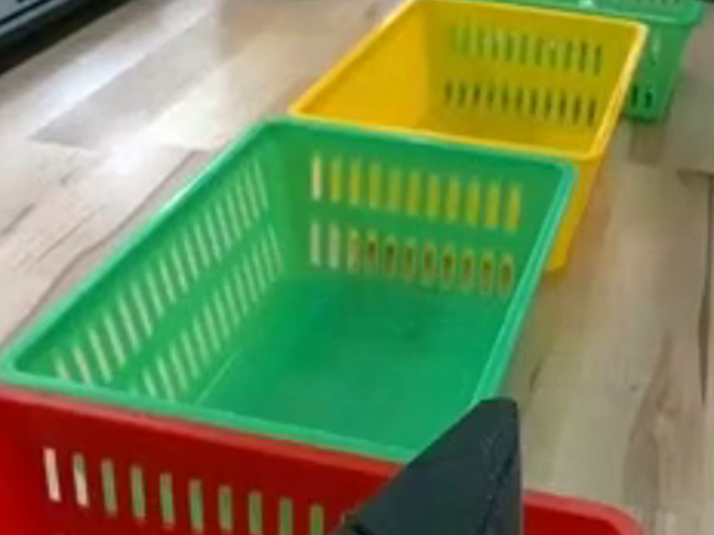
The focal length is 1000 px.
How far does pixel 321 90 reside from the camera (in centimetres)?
39.0

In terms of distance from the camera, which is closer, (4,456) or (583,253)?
(4,456)

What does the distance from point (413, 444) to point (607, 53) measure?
22.9 cm

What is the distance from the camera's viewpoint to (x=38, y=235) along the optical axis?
0.417 metres

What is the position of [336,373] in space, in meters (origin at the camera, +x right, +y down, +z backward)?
(-0.005, 0.035, -0.337)

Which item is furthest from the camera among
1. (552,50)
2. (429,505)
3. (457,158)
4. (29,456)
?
(552,50)

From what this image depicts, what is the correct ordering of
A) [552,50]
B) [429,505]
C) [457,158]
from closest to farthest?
[429,505] < [457,158] < [552,50]

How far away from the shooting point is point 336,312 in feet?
1.191

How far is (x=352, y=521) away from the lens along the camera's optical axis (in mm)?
78

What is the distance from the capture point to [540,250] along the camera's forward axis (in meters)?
0.287

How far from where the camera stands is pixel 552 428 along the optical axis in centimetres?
31.1

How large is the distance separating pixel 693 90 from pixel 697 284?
0.194 meters

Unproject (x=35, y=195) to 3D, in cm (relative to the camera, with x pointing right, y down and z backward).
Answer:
(-13.0, -3.0, -44.2)

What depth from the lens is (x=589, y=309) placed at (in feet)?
1.194

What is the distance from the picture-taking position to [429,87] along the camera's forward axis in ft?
1.591

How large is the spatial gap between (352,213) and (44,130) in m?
0.194

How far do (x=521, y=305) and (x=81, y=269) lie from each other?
0.196 metres

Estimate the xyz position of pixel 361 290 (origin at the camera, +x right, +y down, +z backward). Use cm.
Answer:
(0.3, 0.8, -37.2)

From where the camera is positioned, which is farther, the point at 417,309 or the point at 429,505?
the point at 417,309

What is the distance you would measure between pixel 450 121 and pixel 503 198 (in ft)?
0.506

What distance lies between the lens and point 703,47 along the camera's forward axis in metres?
0.582

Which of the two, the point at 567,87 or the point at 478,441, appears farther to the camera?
the point at 567,87
